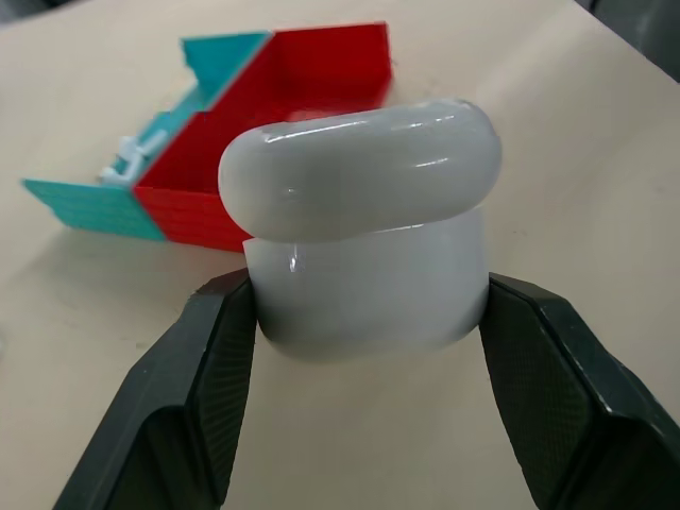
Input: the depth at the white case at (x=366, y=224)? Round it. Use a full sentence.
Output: The white case at (x=366, y=224) is at a depth of 8 centimeters.
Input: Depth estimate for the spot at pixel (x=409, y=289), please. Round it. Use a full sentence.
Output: From where the picture was taken, the spot at pixel (x=409, y=289) is about 8 centimeters away.
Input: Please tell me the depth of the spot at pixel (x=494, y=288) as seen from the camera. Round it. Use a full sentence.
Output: From where the picture was taken, the spot at pixel (x=494, y=288) is about 9 centimeters away.
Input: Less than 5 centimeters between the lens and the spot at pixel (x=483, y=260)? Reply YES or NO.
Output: NO
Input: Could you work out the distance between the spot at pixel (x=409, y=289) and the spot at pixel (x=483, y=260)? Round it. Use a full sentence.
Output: The straight-line distance between the spot at pixel (x=409, y=289) and the spot at pixel (x=483, y=260) is 2 centimeters.
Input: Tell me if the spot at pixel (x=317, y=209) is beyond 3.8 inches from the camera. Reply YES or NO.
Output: NO
